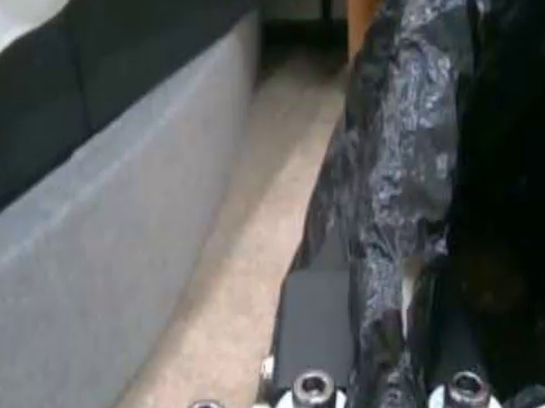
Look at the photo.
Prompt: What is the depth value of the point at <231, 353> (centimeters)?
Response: 59.0 cm

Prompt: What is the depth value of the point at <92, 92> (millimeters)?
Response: 528 mm

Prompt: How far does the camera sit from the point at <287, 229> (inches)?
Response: 30.3 in

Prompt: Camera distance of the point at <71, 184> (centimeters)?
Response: 48.5 cm

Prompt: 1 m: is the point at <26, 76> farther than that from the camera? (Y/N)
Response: N

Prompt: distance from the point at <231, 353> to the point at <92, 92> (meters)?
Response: 0.241 m

